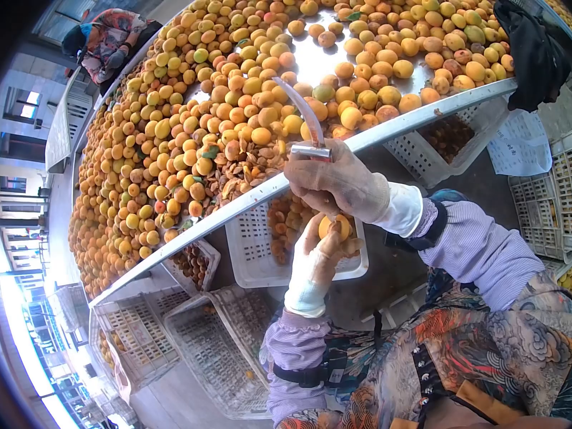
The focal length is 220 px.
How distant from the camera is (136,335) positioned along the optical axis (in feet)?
1.964

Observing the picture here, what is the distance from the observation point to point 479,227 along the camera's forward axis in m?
0.184

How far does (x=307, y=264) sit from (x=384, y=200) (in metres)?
0.133

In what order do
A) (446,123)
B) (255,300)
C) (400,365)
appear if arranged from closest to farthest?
1. (400,365)
2. (446,123)
3. (255,300)

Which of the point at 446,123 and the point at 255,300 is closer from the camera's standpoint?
the point at 446,123

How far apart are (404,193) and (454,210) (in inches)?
2.99

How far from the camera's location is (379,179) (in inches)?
8.42

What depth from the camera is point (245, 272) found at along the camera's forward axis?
0.610 m

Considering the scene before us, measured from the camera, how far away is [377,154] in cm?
73.1

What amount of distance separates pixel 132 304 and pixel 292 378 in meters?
0.786

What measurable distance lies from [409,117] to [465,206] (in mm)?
165

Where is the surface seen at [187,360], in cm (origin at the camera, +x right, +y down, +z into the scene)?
(-41.3, 57.7, 67.0)

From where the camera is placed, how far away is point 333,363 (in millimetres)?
289

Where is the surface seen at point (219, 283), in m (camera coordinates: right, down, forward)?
(-0.321, 0.323, 0.969)

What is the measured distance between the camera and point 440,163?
419mm

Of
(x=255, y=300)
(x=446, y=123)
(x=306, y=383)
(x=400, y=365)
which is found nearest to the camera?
(x=400, y=365)

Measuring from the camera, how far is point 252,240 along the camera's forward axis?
0.698 meters

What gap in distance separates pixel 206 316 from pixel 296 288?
2.691 feet

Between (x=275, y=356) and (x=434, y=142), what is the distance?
28.79 inches

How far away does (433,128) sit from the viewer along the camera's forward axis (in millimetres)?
573

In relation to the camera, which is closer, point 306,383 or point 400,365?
point 400,365

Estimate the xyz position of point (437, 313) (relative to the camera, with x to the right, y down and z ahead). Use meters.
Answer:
(0.254, 0.170, 0.280)
